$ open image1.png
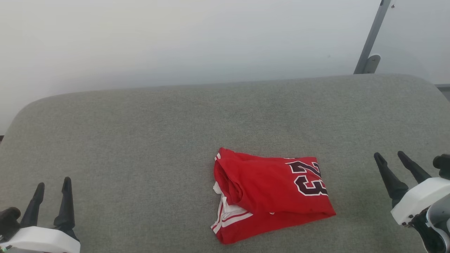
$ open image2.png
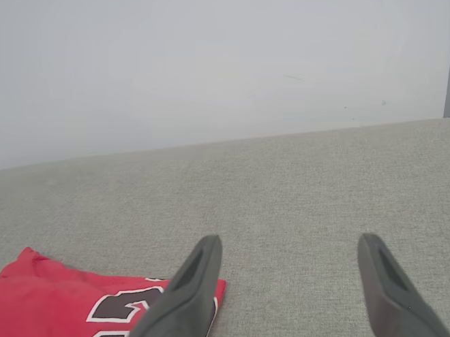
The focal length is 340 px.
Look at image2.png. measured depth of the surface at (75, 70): 27 inches
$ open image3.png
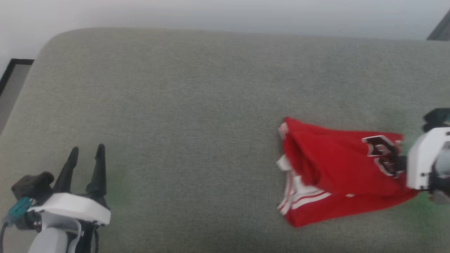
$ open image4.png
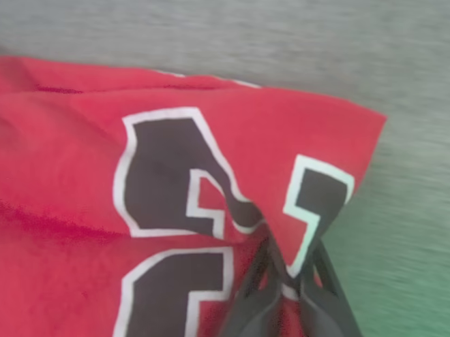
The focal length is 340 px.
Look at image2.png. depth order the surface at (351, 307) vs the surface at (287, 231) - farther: the surface at (287, 231)
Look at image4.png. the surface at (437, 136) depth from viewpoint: 4 inches
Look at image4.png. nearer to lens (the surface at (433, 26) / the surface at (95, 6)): the surface at (433, 26)
